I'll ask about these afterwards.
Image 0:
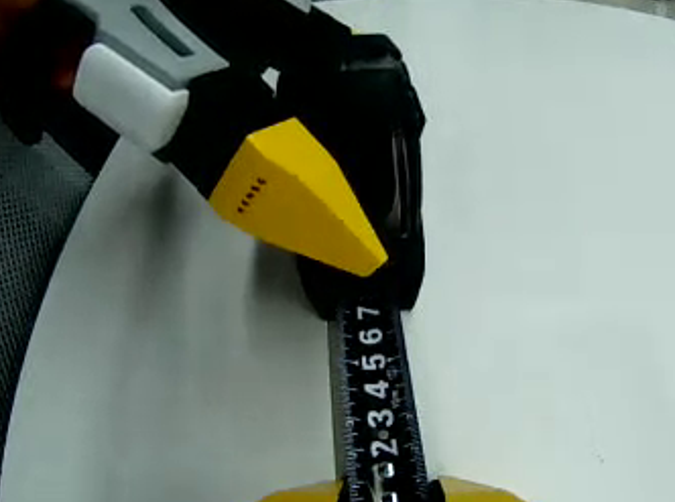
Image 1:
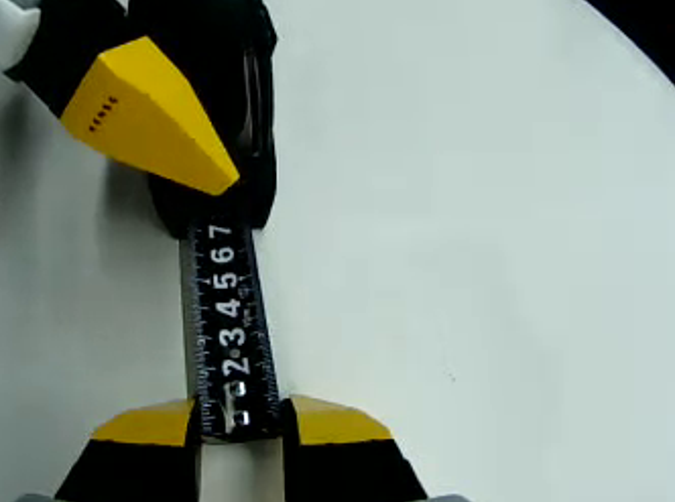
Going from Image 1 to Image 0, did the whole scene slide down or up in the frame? down
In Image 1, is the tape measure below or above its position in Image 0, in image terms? above
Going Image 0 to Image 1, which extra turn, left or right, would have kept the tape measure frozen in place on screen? left
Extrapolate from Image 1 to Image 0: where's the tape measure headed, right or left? right
